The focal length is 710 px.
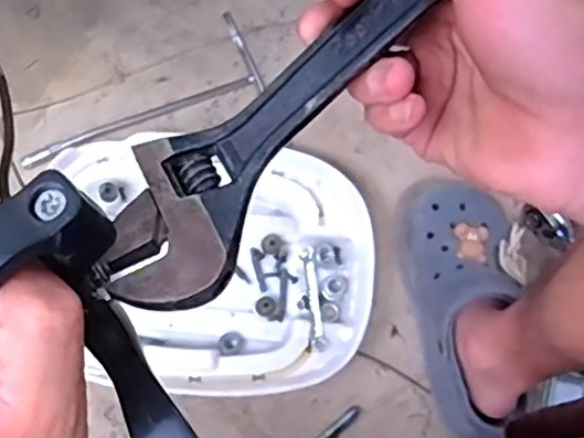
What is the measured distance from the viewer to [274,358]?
701 mm

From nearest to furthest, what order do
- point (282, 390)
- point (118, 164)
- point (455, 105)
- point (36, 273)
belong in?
1. point (36, 273)
2. point (455, 105)
3. point (282, 390)
4. point (118, 164)

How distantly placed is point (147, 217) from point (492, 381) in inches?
20.56

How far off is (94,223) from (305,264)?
1.872ft

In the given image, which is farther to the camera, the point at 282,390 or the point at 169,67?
the point at 169,67

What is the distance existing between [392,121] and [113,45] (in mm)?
650

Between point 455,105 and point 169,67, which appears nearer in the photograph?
point 455,105

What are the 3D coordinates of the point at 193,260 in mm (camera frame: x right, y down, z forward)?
(-30, 13, 208)

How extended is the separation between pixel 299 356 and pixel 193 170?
49.9cm

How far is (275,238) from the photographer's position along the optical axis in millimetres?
755

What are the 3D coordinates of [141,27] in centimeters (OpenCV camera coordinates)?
(-17.7, -22.3, 83.4)

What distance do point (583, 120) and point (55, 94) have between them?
0.67 metres

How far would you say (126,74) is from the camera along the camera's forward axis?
0.81m

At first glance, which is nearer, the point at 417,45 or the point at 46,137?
the point at 417,45

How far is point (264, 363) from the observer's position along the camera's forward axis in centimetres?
69.7

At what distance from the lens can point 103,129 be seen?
0.78 m

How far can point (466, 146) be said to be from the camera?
271 millimetres

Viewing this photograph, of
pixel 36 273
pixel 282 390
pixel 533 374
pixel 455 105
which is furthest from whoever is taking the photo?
pixel 282 390

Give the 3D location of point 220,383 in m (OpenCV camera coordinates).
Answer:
(-0.072, 0.165, 0.691)

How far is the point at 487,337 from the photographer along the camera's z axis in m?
0.64

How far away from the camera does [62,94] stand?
79.7 centimetres

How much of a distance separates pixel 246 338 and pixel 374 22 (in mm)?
512

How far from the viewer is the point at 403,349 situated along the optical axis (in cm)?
74.5
